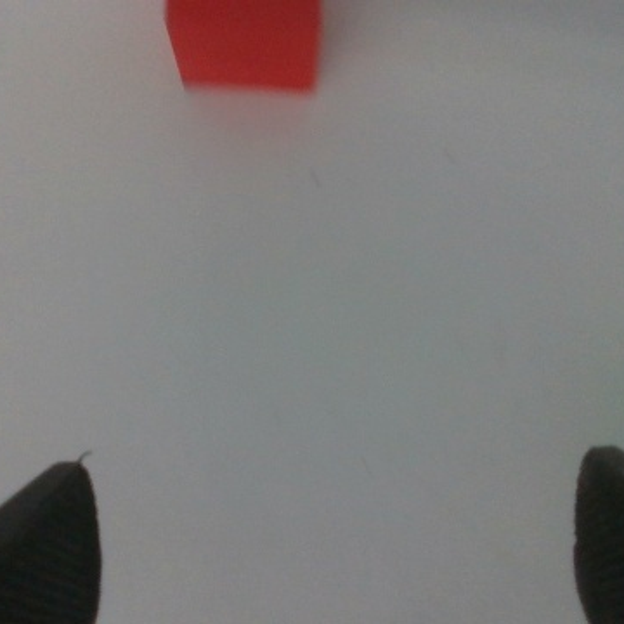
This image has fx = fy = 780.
<question>What lateral offset separates the red cube from the gripper's fingertips in m? A rough figure will do. Just the number. Count right as positive.</question>
<answer>-0.03</answer>
<question>How far ahead of the fingertips is the red cube, measured along the gripper's pointing direction in m? A rough figure will do. Just the number.</question>
<answer>0.19</answer>
